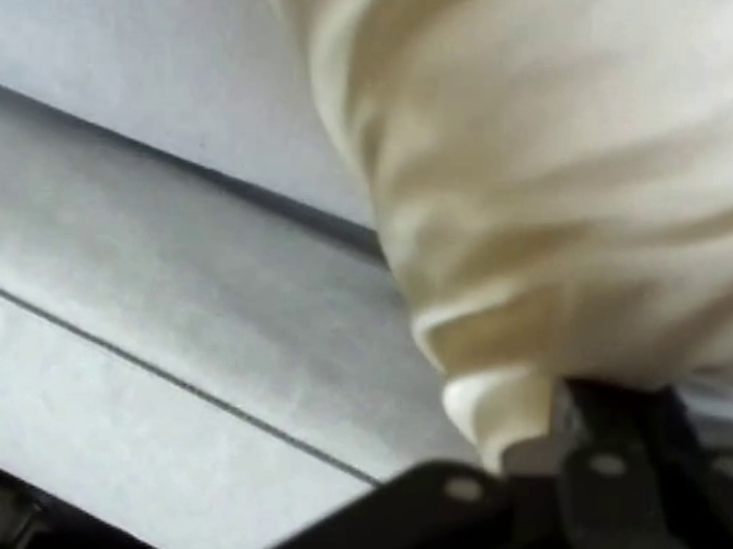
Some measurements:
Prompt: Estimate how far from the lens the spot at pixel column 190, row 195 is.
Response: 521 mm

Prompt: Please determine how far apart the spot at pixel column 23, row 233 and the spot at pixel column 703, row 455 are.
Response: 429 mm

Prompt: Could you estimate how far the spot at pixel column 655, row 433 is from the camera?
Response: 137 mm

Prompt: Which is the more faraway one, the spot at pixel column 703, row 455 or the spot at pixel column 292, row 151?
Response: The spot at pixel column 292, row 151

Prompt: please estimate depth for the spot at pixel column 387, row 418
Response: 486 mm

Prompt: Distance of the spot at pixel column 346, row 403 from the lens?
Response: 488 mm

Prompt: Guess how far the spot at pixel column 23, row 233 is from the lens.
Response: 503 mm

